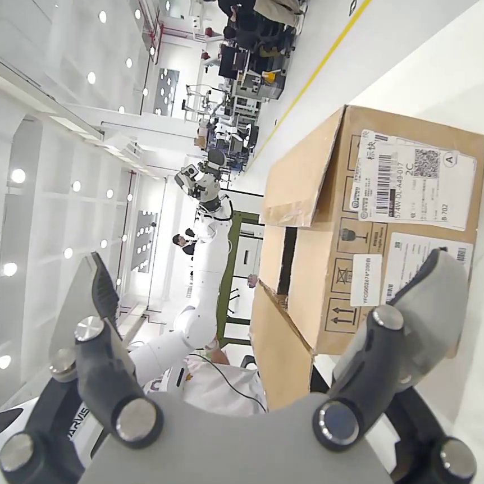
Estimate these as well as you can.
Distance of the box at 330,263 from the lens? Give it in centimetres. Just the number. 25.0
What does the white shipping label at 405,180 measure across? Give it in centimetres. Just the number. 7.8
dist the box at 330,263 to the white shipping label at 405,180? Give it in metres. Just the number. 0.110
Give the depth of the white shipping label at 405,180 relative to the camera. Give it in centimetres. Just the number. 25.5
